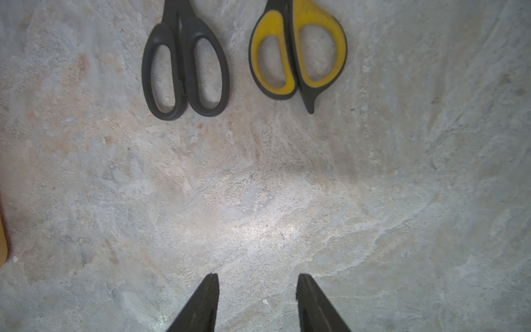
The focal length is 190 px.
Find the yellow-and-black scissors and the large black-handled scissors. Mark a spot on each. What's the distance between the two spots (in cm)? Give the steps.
Yellow-and-black scissors: pixel (286, 15), depth ≈ 13.0 cm
Large black-handled scissors: pixel (164, 35), depth ≈ 14.2 cm
Offset across the image ≈ 9.1 cm
Depth offset = 14.2 - 13.0 = 1.2 cm
Distance = √(offset across the image² + depth offset²) = √(9.1² + 1.2²) = 9.2 cm
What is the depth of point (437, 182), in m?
0.147
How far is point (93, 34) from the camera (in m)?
0.158
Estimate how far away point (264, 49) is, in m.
0.143
